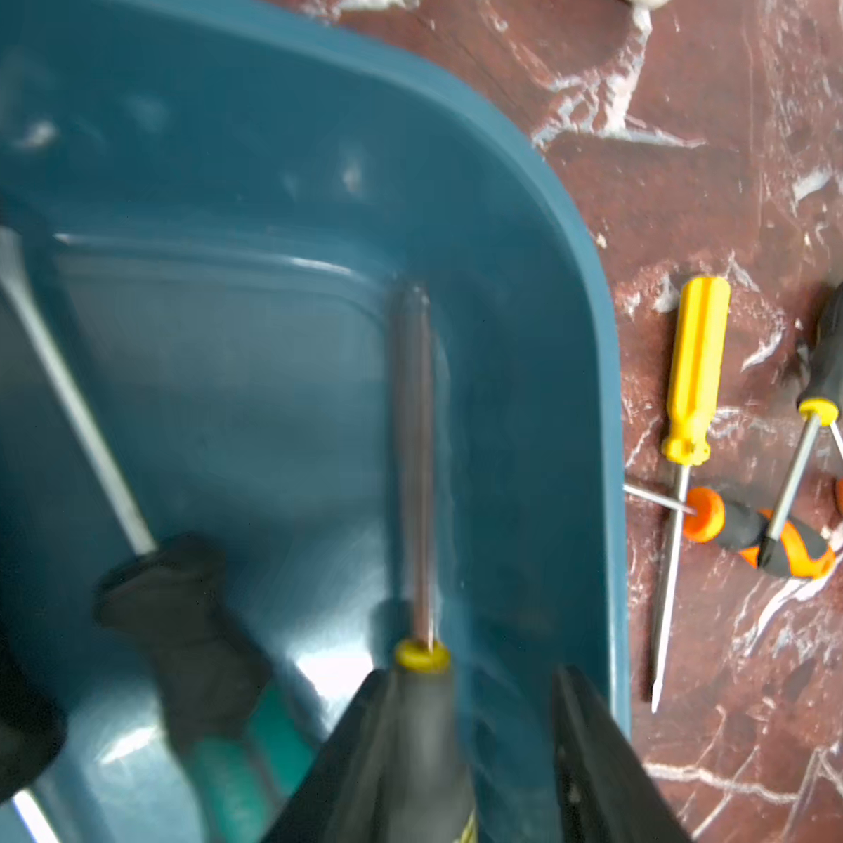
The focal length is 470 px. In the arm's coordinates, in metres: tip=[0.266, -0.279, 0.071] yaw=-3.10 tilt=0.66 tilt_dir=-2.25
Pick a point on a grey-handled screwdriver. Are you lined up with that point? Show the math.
Grey-handled screwdriver: at (419, 466)
Where the gripper would land if it went straight down: (394, 601)
Offset right in the image ~ 0.007 m
Offset up in the image ~ 0.038 m
Image right, in the arm's axes = (cos(yaw), sin(yaw)) = (cos(-3.10), sin(-3.10)) = (-0.999, -0.042)
Image up, in the arm's axes = (-sin(yaw), cos(yaw)) = (0.042, -0.999)
Move = offset right * image right + offset up * image up = 0.007 * (-0.999, -0.042) + 0.038 * (0.042, -0.999) = (-0.005, -0.038) m
Goal = tip + move = (0.266, -0.279) + (-0.005, -0.038) = (0.261, -0.317) m
Distance to move = sqrt((-0.005)**2 + (-0.038)**2) = 0.038 m
Lined up (within 0.02 m)? 0.038 >= 0.02, so no
